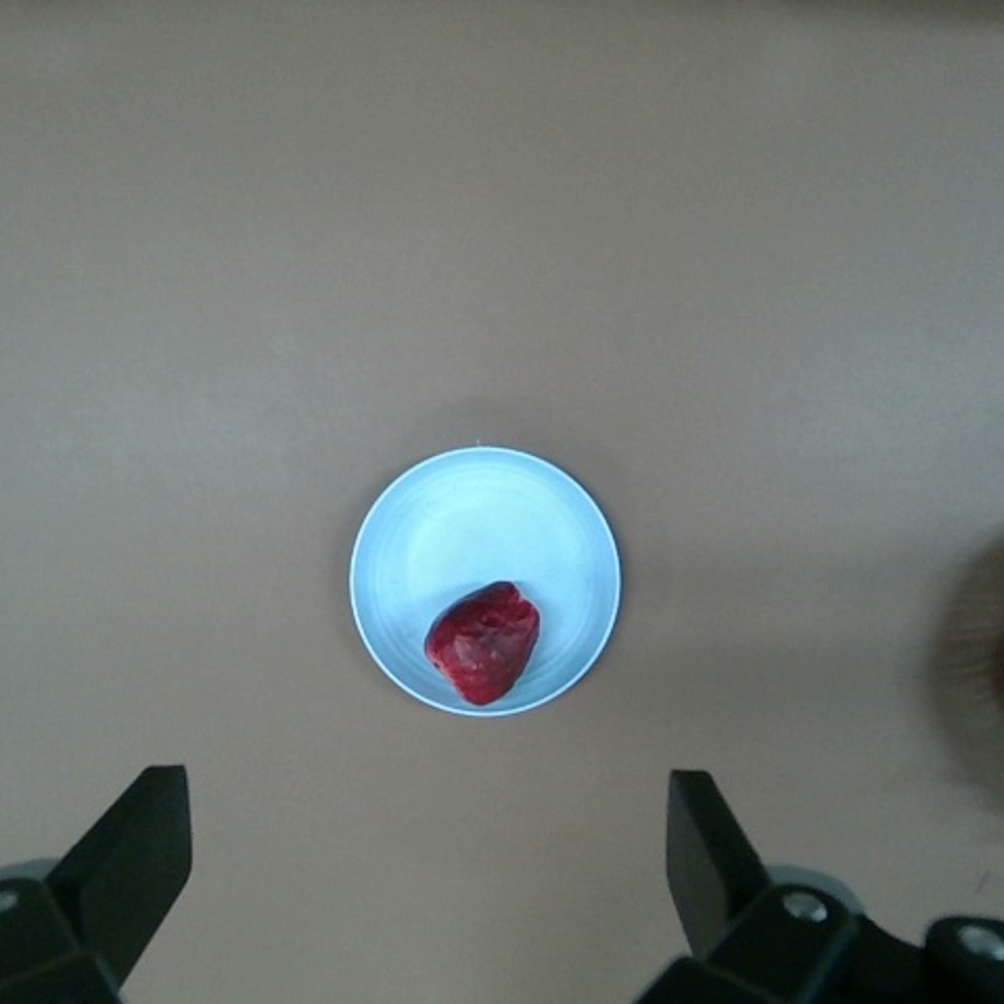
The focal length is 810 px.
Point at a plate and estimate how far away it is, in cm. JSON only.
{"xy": [473, 523], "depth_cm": 61.6}
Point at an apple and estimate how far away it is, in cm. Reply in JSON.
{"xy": [482, 643], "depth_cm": 54.2}
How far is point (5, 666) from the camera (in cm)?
63.2
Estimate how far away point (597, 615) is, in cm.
60.3
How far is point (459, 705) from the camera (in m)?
0.601
